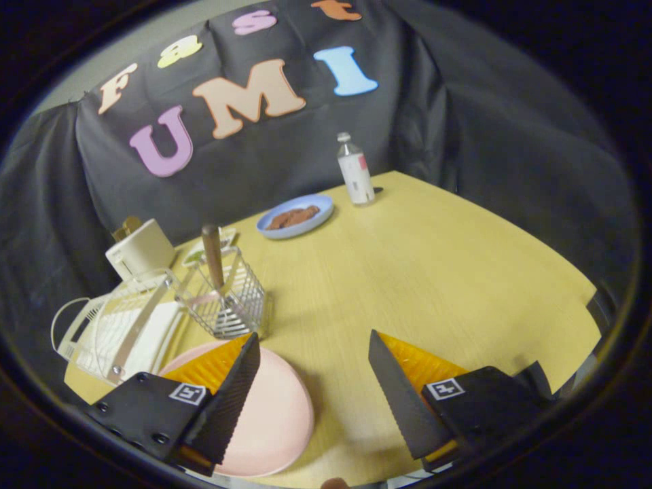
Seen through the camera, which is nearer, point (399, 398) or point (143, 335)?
point (399, 398)

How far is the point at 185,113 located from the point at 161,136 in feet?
0.468

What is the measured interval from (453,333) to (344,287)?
6.00 inches

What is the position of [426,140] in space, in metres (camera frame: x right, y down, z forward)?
(0.371, -0.441, 0.678)

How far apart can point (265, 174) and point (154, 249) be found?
498mm

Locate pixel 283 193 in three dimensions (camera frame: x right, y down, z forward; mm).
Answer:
(-162, -224, 826)

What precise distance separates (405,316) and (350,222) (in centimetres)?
27.9

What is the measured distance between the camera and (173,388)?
5.5cm

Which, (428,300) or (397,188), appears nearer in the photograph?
(428,300)

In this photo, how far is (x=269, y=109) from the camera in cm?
63.8

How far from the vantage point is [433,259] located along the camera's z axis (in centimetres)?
28.0

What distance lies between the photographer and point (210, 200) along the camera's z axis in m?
0.797

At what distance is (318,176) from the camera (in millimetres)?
788

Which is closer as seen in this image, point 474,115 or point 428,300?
point 428,300

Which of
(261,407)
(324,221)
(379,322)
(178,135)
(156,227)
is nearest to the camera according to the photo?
(261,407)

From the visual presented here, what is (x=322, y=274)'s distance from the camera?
0.324m

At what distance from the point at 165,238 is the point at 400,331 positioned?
72.5 cm

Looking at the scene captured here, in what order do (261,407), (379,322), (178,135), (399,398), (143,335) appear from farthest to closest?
1. (178,135)
2. (143,335)
3. (379,322)
4. (261,407)
5. (399,398)

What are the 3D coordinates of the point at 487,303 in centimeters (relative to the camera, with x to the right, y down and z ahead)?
(17.6, 7.0, 18.5)

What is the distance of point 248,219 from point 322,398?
26.19 inches

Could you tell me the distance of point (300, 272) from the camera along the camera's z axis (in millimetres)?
345

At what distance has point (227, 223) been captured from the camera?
0.865 metres

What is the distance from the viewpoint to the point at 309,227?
1.512ft
